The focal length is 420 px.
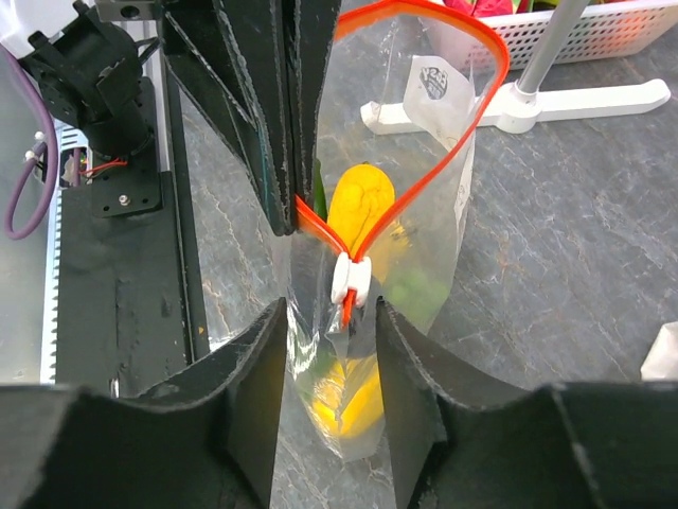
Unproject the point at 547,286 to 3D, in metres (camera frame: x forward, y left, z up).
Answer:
(0.407, -0.208, -0.031)

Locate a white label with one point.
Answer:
(435, 85)

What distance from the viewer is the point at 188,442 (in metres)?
0.050

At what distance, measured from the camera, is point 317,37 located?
0.391ft

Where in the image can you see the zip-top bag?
(418,265)

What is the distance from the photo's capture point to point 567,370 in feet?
1.220

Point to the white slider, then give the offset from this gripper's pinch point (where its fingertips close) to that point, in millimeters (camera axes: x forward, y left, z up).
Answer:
(351, 282), offset (-18, -6, 12)

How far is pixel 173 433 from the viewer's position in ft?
0.152

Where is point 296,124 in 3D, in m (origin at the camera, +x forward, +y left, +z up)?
(0.129, 0.013, 0.041)

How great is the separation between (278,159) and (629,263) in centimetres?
43.2

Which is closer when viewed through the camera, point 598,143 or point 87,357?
point 87,357

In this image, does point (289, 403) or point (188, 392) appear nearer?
point (188, 392)

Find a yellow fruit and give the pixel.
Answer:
[366, 207]

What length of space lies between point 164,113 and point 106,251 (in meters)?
0.187

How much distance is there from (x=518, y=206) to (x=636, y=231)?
12.5 centimetres

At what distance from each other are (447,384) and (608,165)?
50.7 centimetres

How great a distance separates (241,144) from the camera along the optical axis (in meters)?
0.152

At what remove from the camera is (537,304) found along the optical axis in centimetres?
39.9

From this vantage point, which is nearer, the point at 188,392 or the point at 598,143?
the point at 188,392

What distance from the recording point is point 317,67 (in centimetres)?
12.3

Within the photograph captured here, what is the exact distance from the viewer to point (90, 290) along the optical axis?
0.398 m
